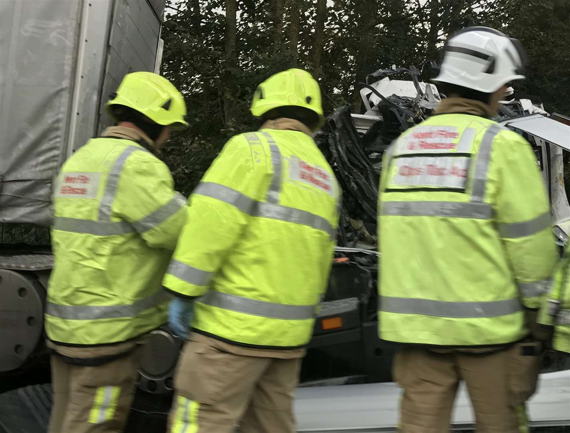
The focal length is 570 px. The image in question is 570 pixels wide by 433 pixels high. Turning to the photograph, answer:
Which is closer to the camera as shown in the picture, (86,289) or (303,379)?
(86,289)

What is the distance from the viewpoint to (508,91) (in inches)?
88.6

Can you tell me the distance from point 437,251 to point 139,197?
44.6 inches

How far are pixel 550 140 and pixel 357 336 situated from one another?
1808 mm

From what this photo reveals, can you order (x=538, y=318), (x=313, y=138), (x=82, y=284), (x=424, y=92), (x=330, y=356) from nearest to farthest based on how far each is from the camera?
(x=538, y=318)
(x=82, y=284)
(x=330, y=356)
(x=313, y=138)
(x=424, y=92)

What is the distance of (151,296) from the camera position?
2.36 metres

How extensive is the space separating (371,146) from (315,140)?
0.75m

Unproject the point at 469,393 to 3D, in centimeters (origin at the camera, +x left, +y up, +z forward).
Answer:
(-62, -60, 192)

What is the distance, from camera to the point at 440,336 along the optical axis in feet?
6.15

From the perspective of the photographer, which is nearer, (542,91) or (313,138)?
(313,138)

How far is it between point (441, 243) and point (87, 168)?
139 cm

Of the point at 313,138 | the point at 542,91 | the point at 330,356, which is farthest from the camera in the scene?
the point at 542,91

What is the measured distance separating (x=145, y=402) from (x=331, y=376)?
107 centimetres

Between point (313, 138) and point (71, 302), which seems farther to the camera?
point (313, 138)

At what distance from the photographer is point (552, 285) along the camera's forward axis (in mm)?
1809

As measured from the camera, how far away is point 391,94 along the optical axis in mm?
5184

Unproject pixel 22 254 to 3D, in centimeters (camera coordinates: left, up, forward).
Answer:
(160, -23, 346)

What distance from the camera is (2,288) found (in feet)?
10.2

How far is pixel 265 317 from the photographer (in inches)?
76.9

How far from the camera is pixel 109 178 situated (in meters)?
2.22

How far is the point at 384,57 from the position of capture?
12.7 m

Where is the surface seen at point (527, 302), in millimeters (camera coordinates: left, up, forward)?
(-805, -286, 1886)

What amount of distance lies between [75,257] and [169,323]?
510mm
